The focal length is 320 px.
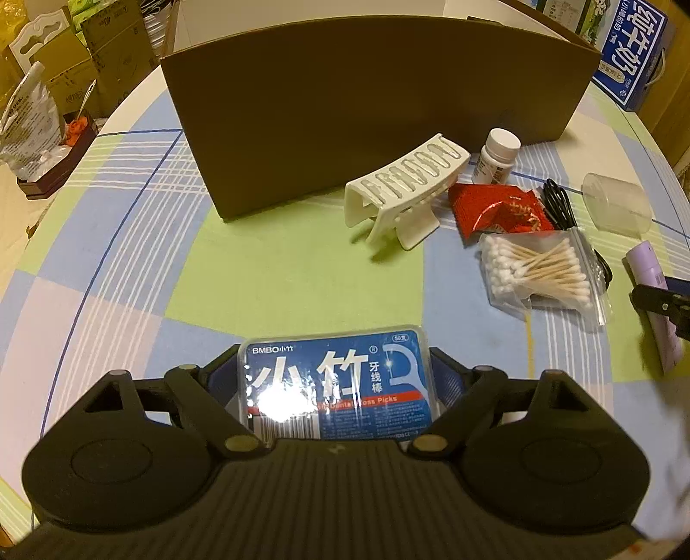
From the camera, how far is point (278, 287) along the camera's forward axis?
0.183 metres

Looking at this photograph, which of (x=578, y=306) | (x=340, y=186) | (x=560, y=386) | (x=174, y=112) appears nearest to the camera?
(x=560, y=386)

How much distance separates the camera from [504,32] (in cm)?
13.5

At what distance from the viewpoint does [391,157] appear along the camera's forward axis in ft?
0.691

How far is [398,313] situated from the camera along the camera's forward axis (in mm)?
176

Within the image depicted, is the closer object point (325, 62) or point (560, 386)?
point (560, 386)

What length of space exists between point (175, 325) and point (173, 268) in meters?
0.040

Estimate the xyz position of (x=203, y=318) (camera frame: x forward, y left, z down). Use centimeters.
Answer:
(17.1, 7.6, 2.6)

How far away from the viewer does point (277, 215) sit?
20.8cm

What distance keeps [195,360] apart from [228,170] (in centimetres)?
10.7

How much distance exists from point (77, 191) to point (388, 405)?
31.6 cm

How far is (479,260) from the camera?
194 millimetres

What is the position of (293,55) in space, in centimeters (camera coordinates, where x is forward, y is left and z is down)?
(12.2, 2.0, -10.0)

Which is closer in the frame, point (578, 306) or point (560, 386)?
point (560, 386)

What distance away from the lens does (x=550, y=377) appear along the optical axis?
0.079m

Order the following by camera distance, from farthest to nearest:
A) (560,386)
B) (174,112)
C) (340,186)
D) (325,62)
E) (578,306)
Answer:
(174,112)
(340,186)
(578,306)
(325,62)
(560,386)

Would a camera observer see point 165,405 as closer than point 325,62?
Yes

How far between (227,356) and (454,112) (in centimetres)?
20.1

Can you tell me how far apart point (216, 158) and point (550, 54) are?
0.244 meters

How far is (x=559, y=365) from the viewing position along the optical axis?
158mm

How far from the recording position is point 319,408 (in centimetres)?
11.7

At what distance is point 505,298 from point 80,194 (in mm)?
352

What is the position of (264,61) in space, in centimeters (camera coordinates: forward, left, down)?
(11.9, 3.3, -9.5)
